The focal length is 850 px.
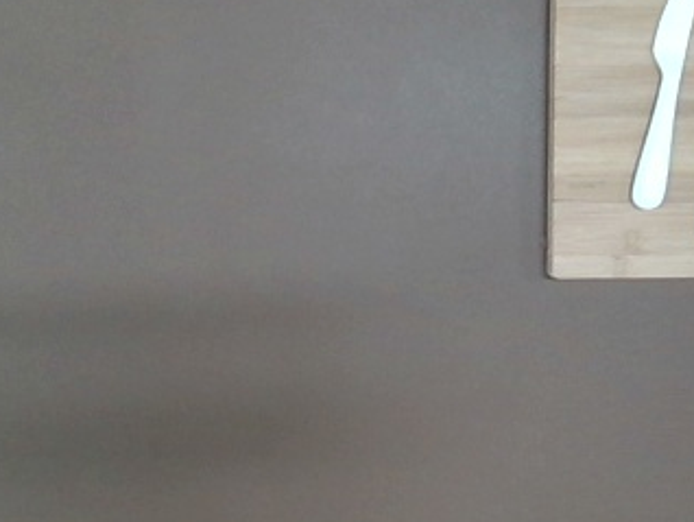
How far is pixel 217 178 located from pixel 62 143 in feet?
0.371

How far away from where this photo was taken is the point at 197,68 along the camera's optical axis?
0.600 metres

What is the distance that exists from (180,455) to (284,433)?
0.080 metres

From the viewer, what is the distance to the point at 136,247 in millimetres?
612

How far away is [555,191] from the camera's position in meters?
0.592

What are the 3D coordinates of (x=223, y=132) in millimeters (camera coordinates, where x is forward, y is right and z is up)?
(603, -87, 91)

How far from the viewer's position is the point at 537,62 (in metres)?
0.596

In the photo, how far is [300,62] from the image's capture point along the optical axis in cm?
59.9

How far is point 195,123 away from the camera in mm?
603

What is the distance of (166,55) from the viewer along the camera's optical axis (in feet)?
1.966

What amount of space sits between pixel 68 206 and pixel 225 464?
0.722ft

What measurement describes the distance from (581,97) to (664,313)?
168 mm

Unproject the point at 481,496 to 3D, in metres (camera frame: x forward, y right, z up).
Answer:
(0.625, 0.100, -0.176)

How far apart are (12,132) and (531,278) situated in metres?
0.386

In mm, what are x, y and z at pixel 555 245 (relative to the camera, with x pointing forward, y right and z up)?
(596, 147, 11)

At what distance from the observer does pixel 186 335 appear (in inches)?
24.29

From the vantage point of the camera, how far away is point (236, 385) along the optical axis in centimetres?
62.0

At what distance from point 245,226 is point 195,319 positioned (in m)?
0.078
